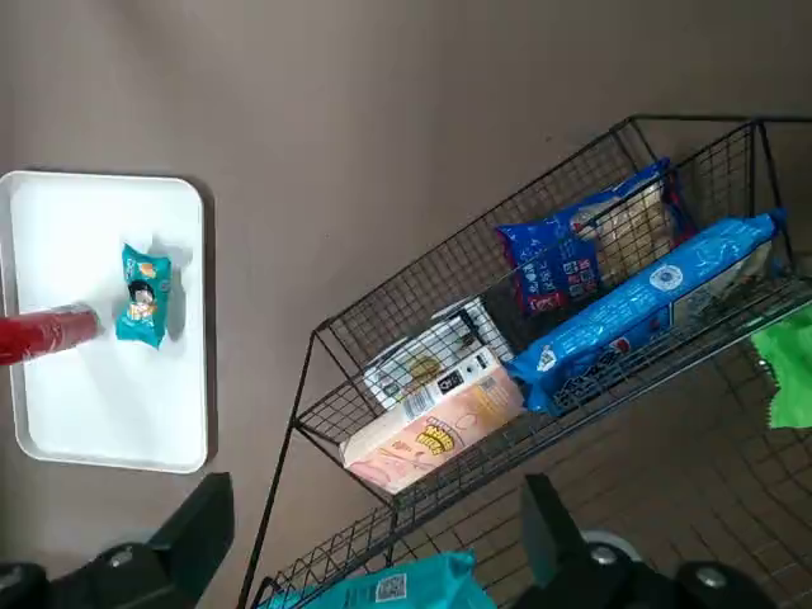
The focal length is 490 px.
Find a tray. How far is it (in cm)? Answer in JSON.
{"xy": [111, 402], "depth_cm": 65.0}
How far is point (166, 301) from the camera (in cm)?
60.6
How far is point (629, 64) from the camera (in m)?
0.524
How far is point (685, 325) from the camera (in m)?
0.374
